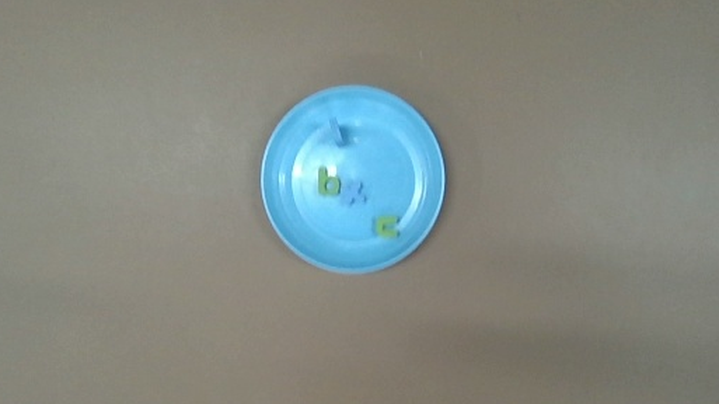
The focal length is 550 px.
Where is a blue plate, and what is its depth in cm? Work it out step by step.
Location: (353, 169)
Endpoints: (353, 86), (353, 272)
Span in the image = 272 − 86 = 186 px
Real span ≈ 20.1 cm
Distance = focal length × real span ÷ span in the image = 550 × 20.1 ÷ 186 = 59.4 cm
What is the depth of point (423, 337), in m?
0.631
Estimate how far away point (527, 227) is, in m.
0.609
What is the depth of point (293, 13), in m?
0.595
